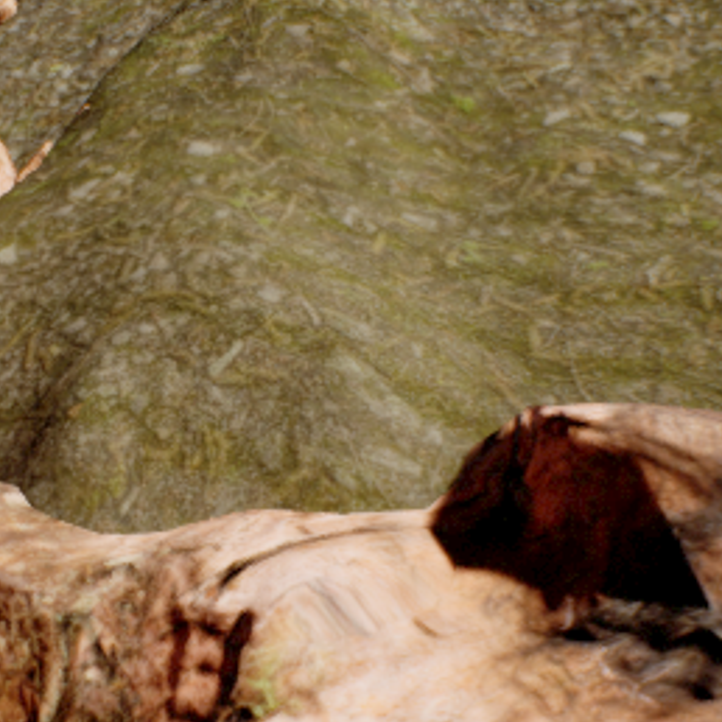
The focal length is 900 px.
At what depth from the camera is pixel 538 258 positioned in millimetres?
24362

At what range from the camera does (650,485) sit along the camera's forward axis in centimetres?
1316

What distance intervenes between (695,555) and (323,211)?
50.4ft

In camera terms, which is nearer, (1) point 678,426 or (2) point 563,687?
(2) point 563,687

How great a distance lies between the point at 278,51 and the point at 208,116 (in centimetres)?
559

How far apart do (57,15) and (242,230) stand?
44129 mm

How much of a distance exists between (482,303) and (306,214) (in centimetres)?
566

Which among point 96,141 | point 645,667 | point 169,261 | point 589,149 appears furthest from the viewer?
point 96,141

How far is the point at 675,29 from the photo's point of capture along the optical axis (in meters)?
34.5

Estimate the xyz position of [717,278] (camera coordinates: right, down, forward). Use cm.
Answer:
(804, -191, 2260)

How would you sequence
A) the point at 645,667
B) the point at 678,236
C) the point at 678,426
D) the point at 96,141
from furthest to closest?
the point at 96,141, the point at 678,236, the point at 678,426, the point at 645,667

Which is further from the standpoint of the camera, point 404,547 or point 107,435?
point 107,435

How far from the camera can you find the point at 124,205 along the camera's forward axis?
1010 inches

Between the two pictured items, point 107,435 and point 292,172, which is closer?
point 107,435

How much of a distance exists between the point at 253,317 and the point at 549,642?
1013 centimetres

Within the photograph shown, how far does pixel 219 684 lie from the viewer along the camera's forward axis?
11951 millimetres

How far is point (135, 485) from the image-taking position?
1687 cm

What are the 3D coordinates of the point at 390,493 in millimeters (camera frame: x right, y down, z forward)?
(421, 2433, 16686)

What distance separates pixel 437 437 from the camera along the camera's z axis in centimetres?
1797

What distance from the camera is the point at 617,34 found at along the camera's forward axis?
35282 mm

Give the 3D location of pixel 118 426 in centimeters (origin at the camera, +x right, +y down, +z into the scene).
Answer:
(-506, 136, 1791)

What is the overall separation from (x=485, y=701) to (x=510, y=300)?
1267 cm

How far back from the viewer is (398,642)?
12.8 metres
